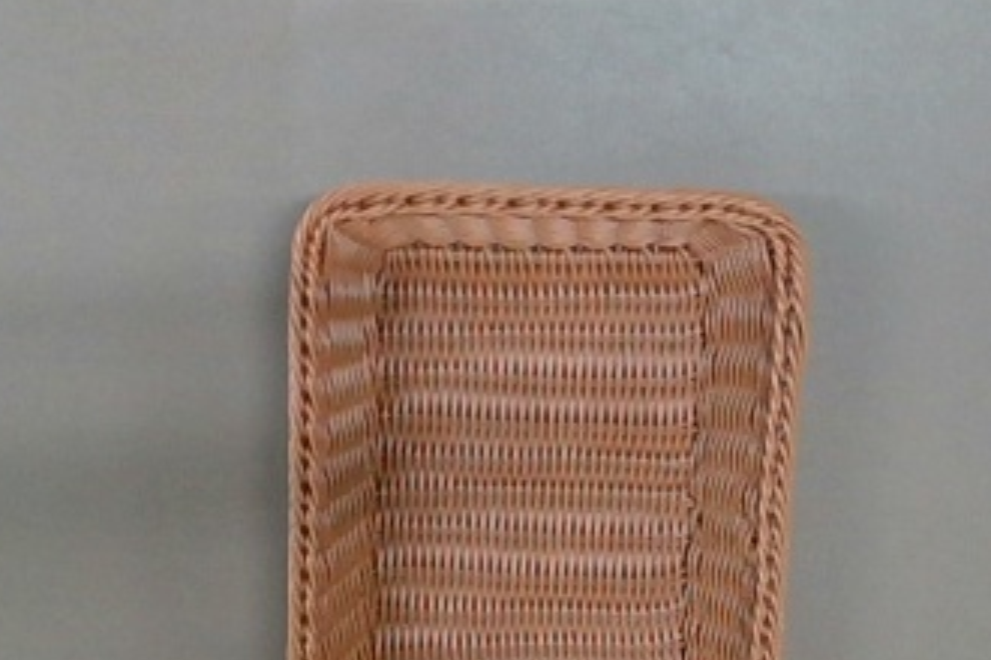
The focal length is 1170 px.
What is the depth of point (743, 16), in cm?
58.5
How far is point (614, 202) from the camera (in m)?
0.545
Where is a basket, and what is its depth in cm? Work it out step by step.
Pixel: (548, 379)
Edge pixels: (292, 514), (784, 527)
Size in the image = sqrt((784 - 292)^2 + (527 - 514)^2) = 492 px
True size ≈ 23.9 cm
Distance = focal length * true size / size in the image = 1170 * 23.9 / 492 = 56.8 cm
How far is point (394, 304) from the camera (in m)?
0.605
